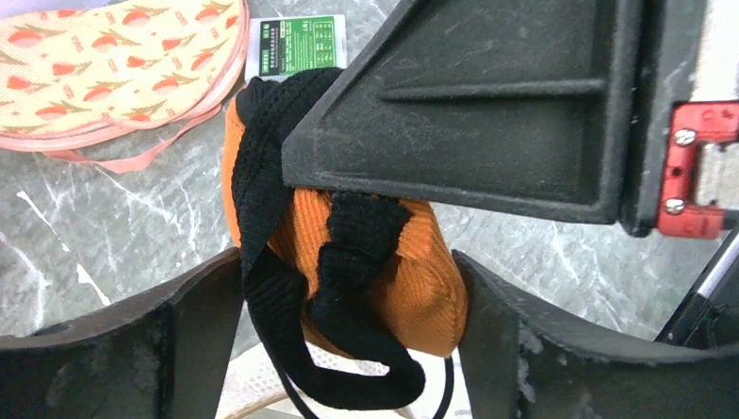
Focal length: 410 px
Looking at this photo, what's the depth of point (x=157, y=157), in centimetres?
around 42.6 cm

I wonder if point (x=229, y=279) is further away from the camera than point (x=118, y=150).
no

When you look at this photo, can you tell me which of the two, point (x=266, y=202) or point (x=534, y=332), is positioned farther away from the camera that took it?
point (x=266, y=202)

